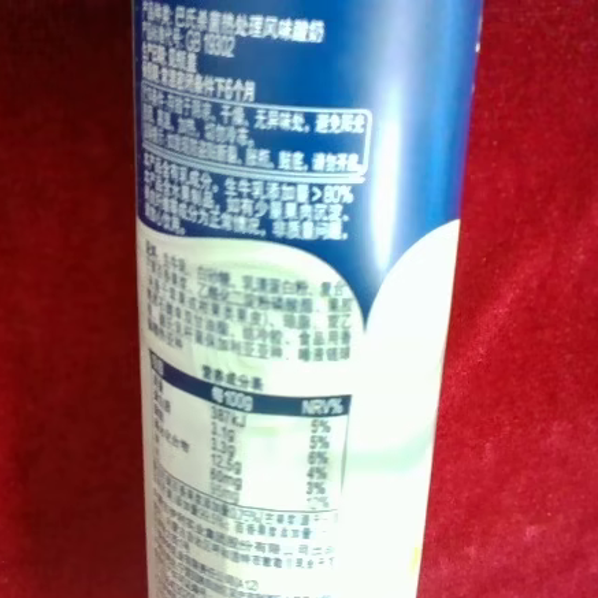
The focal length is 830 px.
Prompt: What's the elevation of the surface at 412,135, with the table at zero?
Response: 0.046 metres

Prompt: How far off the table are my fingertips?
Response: 0.049 metres

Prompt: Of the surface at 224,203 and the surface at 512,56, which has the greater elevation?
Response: the surface at 224,203

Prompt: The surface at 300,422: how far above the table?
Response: 0.046 metres

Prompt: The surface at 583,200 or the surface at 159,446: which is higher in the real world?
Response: the surface at 159,446

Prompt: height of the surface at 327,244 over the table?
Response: 0.046 metres

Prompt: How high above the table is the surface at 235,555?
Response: 0.041 metres

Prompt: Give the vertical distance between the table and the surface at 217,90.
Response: 0.037 metres

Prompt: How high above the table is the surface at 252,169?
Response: 0.041 metres

